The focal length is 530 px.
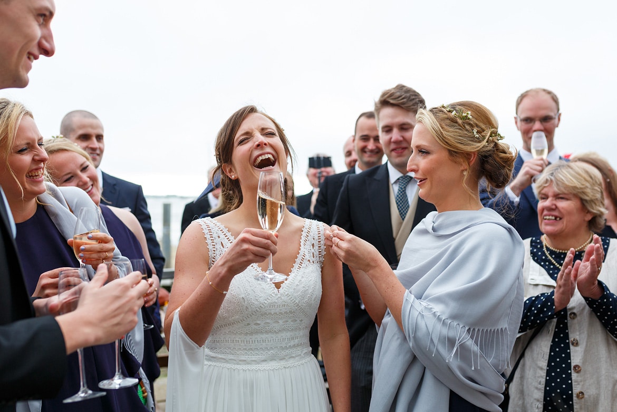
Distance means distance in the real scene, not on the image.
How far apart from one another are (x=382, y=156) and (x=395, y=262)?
2.27 meters

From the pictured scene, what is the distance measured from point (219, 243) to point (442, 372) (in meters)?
1.24

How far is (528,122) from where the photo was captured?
5.30 meters

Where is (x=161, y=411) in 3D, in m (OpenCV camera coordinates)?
(-1.63, 2.26, 5.88)

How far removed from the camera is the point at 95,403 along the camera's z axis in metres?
2.70

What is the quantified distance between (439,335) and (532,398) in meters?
1.36

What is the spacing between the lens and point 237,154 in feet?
9.48

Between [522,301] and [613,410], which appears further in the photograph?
[613,410]

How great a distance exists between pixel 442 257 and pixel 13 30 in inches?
80.1

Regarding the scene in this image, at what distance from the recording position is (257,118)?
2949mm

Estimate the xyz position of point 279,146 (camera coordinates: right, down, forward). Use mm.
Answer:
(-156, -325, 2887)

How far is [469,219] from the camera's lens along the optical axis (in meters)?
2.71

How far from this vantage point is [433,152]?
2.75 metres

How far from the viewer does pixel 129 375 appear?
10.0ft

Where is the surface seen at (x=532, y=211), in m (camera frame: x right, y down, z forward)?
(2.01, 0.05, 4.76)

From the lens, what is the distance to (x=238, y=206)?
3250 mm

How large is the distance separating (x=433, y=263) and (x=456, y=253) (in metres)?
0.13

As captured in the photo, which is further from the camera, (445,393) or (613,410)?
(613,410)

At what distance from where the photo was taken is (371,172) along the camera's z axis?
178 inches

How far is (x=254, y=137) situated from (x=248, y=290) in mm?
826

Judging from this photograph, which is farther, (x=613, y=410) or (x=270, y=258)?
(x=613, y=410)
